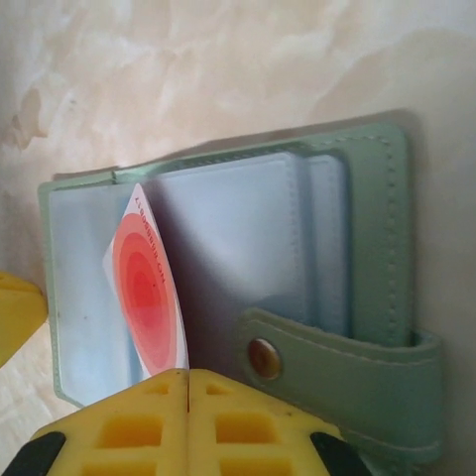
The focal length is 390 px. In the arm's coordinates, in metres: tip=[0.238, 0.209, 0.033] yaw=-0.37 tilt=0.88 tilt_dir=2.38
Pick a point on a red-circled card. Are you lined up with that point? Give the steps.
Red-circled card: at (135, 260)
Where the gripper would land, going straight down: (236, 367)
Error right in the image ~ -0.039 m
Error up in the image ~ 0.024 m
Image right, in the arm's axes = (cos(yaw), sin(yaw)) = (cos(-0.37), sin(-0.37)) = (0.932, -0.362)
Image up, in the arm's axes = (-sin(yaw), cos(yaw)) = (0.362, 0.932)
Move = error right * image right + error up * image up = -0.039 * (0.932, -0.362) + 0.024 * (0.362, 0.932) = (-0.028, 0.036) m
New position = tip + move = (0.238, 0.209) + (-0.028, 0.036) = (0.210, 0.245) m
Length of the move = sqrt((-0.028)**2 + 0.036**2) = 0.046 m
Lined up (within 0.02 m)? 0.046 >= 0.02, so no
